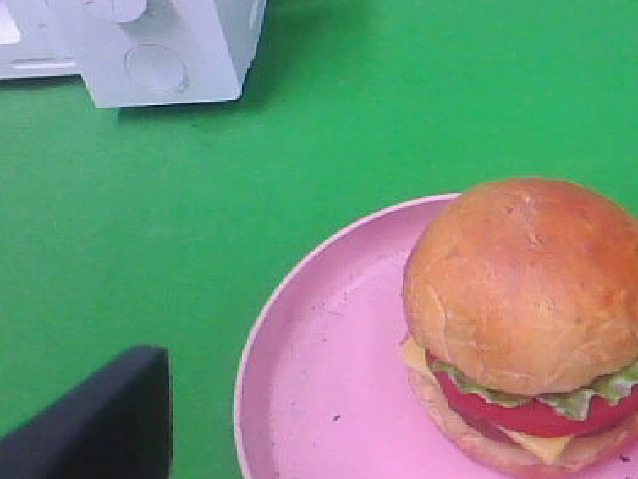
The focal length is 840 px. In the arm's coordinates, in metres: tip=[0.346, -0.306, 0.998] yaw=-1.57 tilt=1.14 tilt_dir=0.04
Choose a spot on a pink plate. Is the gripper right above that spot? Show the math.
Pink plate: at (337, 467)
Going straight down, the gripper lands: below the picture
Gap right in the picture ≈ -0.052 m
Gap up in the picture ≈ 0.118 m
Picture right, in the arm's axes = (cos(yaw), sin(yaw)) = (cos(-1.57), sin(-1.57)) = (0.001, -1.000)
Picture up, in the arm's axes = (-sin(yaw), cos(yaw)) = (1.000, 0.001)
Move = gap right × picture right + gap up × picture up = -0.052 × (0.001, -1.000) + 0.118 × (1.000, 0.001) = (0.118, 0.052) m
Goal = tip + move = (0.346, -0.306) + (0.118, 0.052) = (0.464, -0.254) m
Distance to move = √(0.118² + 0.052²) = 0.129 m
Lined up (within 0.02 m)? 0.129 ≥ 0.02, so no
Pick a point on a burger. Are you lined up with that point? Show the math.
Burger: at (537, 319)
Going straight down, the gripper lands: below the picture
Gap right in the picture ≈ 0.036 m
Gap up in the picture ≈ 0.130 m
Picture right, in the arm's axes = (cos(yaw), sin(yaw)) = (cos(-1.57), sin(-1.57)) = (0.001, -1.000)
Picture up, in the arm's axes = (-sin(yaw), cos(yaw)) = (1.000, 0.001)
Move = gap right × picture right + gap up × picture up = 0.036 × (0.001, -1.000) + 0.130 × (1.000, 0.001) = (0.130, -0.036) m
Goal = tip + move = (0.346, -0.306) + (0.130, -0.036) = (0.476, -0.342) m
Distance to move = √(0.130² + (-0.036)²) = 0.135 m
Lined up (within 0.02 m)? 0.135 ≥ 0.02, so no
